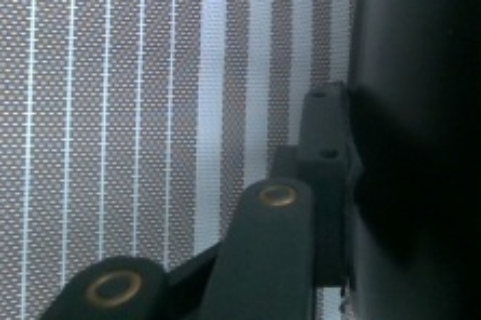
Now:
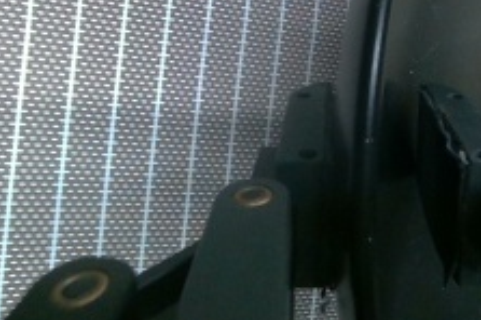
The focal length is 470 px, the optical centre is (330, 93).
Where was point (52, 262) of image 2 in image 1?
out of view
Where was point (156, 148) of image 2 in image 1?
out of view
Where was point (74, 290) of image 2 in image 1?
on the gripper
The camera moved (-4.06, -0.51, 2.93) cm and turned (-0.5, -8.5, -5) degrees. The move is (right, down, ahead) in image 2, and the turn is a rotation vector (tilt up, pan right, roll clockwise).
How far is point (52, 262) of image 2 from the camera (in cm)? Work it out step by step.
In image 1: out of view, so can't triangulate
Depth ≈ 14.3 cm
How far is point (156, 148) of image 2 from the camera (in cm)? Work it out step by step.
In image 1: out of view, so can't triangulate
Depth ≈ 15.4 cm
